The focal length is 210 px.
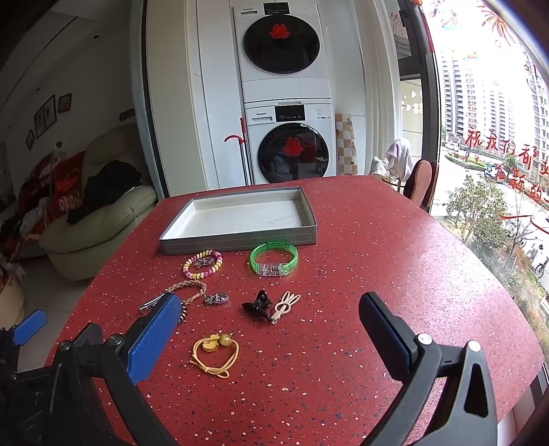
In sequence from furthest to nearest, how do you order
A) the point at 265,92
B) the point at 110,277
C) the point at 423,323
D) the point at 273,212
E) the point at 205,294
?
1. the point at 265,92
2. the point at 273,212
3. the point at 110,277
4. the point at 205,294
5. the point at 423,323

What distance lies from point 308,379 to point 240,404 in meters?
0.07

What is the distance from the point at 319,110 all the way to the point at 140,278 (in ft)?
4.54

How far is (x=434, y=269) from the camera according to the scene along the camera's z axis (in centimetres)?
25.5

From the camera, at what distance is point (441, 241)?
30.9 centimetres

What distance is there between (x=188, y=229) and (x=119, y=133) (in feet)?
4.98

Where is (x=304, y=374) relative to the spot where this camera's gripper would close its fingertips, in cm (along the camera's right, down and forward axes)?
(3.3, 9.9, 4.1)

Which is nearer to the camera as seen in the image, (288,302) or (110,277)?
(288,302)

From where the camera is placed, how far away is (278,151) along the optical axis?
135.4 centimetres

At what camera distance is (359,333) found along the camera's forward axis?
7.85 inches

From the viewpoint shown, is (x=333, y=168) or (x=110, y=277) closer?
(x=110, y=277)

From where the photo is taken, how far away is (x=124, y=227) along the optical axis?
928 millimetres

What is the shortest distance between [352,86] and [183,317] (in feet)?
5.75

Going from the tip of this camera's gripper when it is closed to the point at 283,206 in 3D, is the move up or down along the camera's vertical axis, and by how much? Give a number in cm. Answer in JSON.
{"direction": "up", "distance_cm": 10.2}

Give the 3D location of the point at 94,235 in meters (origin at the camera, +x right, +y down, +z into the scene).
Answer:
(-0.981, 0.007, 0.886)

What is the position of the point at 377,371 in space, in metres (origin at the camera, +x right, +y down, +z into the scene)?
(0.108, 0.135, 0.155)

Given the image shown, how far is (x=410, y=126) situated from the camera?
1181 millimetres

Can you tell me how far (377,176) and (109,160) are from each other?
186.8 centimetres

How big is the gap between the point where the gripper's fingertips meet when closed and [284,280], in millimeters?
167

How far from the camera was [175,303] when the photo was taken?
102mm

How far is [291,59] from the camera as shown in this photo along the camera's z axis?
1.00 m

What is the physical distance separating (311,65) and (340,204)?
116.9cm

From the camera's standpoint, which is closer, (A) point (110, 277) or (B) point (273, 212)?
(A) point (110, 277)

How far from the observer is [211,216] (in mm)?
502

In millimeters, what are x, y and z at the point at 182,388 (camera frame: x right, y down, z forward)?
(-89, 158, 159)

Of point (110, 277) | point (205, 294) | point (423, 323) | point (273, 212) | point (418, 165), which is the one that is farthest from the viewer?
point (418, 165)

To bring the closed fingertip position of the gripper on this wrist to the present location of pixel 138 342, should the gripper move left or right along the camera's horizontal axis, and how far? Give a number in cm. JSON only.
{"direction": "left", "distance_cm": 5.2}
